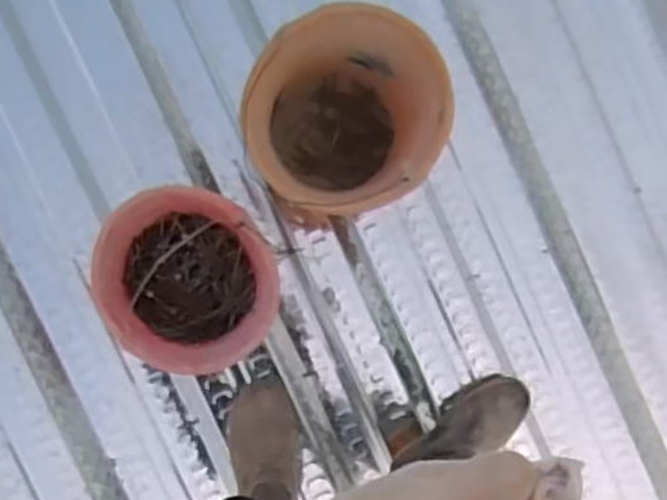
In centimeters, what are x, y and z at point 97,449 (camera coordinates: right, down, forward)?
(-36.8, 31.3, 126.2)

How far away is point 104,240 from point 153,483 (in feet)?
1.40

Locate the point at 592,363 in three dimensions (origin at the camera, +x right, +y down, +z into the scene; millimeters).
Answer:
(442, 195, 1348)

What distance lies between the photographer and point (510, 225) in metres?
1.35

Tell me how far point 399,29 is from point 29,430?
79.1cm

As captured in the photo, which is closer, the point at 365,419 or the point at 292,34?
the point at 292,34

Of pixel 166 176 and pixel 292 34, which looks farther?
pixel 166 176

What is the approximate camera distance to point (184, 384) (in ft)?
4.13

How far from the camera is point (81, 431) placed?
4.192 feet

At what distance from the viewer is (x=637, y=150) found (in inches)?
54.09

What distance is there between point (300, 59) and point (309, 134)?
7.65 inches

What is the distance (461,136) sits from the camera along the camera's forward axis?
134.3 centimetres

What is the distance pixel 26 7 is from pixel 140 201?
388 millimetres

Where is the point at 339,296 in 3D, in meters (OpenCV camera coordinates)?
(0.010, 0.076, 1.320)

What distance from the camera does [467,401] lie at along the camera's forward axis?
1238 millimetres

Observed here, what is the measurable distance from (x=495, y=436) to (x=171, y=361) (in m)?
0.50

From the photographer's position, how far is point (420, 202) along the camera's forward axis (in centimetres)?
130.2

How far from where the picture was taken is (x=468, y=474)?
39.2 centimetres

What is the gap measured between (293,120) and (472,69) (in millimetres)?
325

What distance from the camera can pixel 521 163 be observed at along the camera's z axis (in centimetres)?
134.1

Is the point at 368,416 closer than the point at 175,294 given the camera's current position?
No
